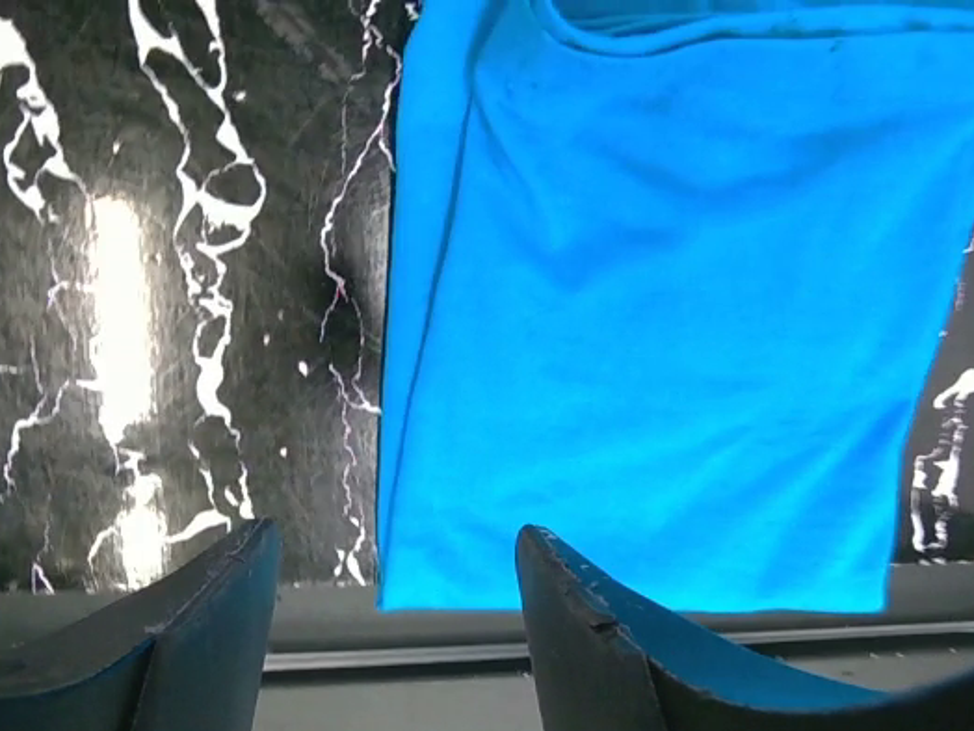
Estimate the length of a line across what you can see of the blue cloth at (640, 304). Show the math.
Physical span ≈ 19.8 cm
Edge pixels: (388, 303), (948, 306)
Span in the image = √((948 - 388)² + (306 - 303)²) = 560 px
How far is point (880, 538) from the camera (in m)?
0.270
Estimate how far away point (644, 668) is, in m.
0.079
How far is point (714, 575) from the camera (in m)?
0.268
